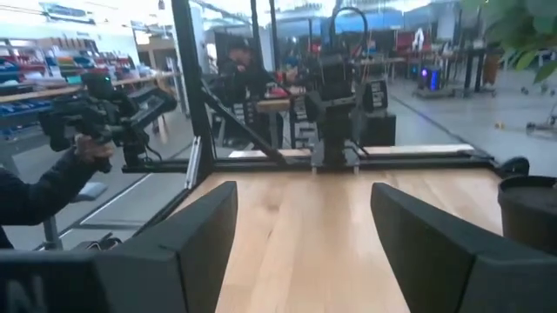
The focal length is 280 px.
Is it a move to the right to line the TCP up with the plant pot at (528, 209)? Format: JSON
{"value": true}
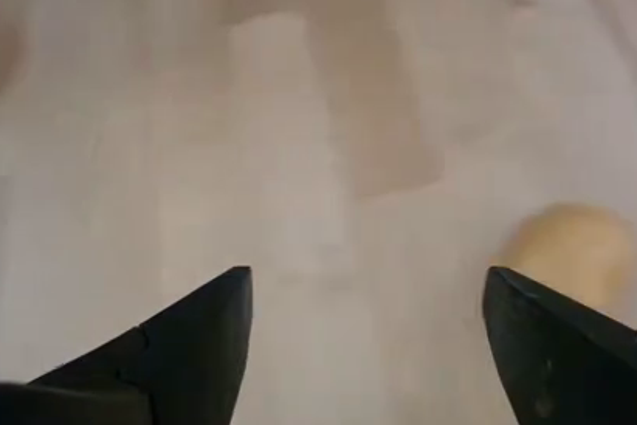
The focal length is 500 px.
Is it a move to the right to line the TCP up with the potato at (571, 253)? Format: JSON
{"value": true}
